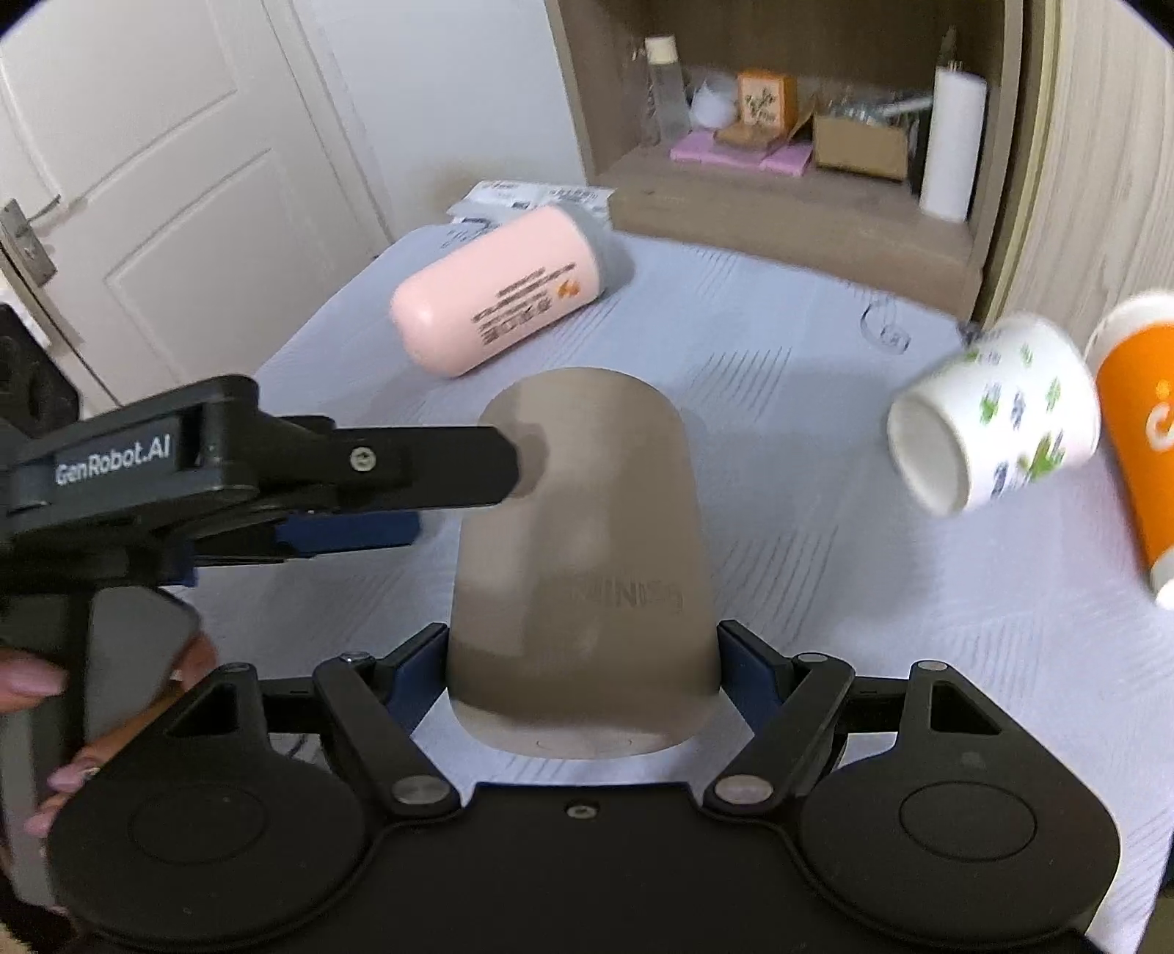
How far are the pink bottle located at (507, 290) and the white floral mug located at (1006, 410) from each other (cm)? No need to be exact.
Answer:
around 22 cm
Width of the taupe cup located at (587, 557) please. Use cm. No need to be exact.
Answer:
around 6 cm
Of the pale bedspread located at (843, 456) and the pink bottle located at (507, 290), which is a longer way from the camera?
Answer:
the pink bottle
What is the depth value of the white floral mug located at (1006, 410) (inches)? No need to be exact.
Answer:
around 6 in
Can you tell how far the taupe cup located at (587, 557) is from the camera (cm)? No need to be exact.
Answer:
around 12 cm
